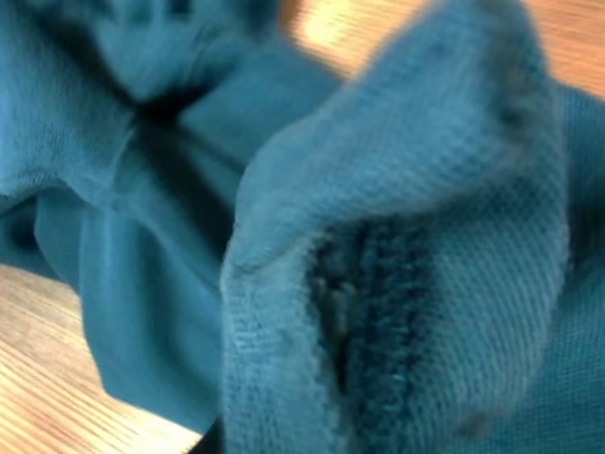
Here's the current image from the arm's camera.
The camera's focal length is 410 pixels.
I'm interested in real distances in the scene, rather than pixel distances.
distance between the spot at pixel (190, 133) and the spot at pixel (182, 160) ... 0.5 inches
farther of the spot at pixel (574, 375) and the spot at pixel (357, 368) ... the spot at pixel (574, 375)
the spot at pixel (190, 133) or the spot at pixel (495, 220) farther away ... the spot at pixel (190, 133)
the spot at pixel (54, 384) camera depth ... 9.4 inches
